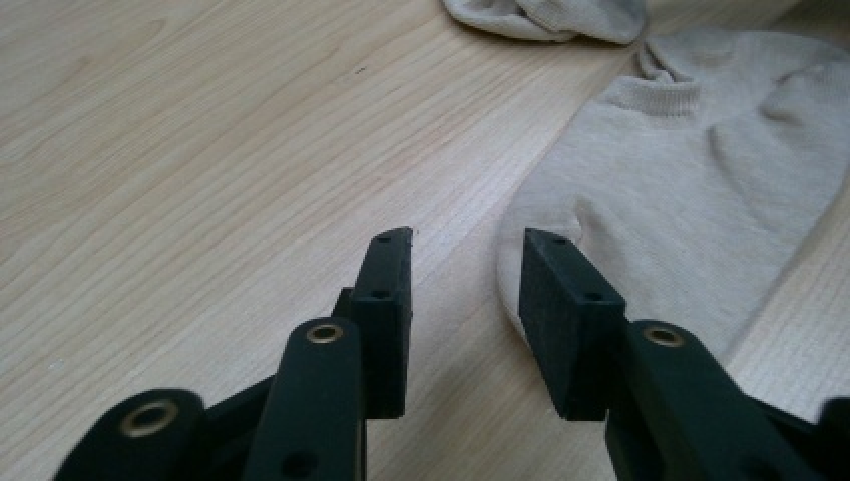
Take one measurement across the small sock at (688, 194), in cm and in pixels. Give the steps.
True size ≈ 8.6 cm
Endpoints: (575, 119), (787, 261)
Size in pixels = sqrt((787 - 575)^2 + (261 - 119)^2) = 255 px
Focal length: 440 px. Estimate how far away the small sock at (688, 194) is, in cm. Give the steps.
Distance from the camera = focal length * true size / size in pixels = 440 * 8.6 / 255 = 14.8 cm
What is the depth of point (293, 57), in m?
0.21
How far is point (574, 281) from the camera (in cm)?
8.0
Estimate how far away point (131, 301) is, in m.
0.15
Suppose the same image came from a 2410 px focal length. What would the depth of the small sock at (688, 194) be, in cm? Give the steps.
Distance from the camera = focal length * true size / size in pixels = 2410 * 8.6 / 255 = 81.3 cm
